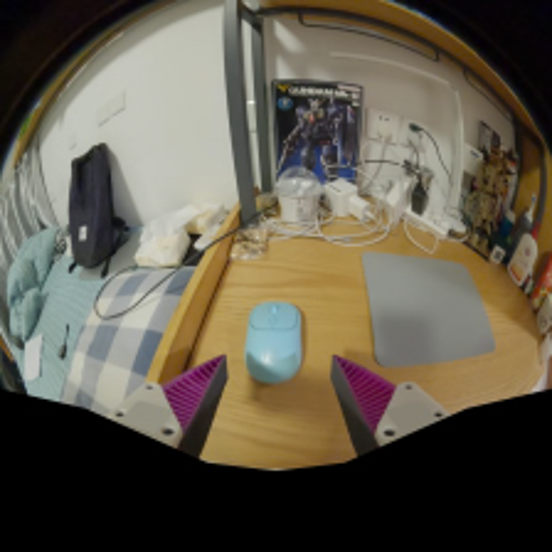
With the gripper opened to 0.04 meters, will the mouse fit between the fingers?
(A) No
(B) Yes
A
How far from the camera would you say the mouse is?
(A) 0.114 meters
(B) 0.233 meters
B
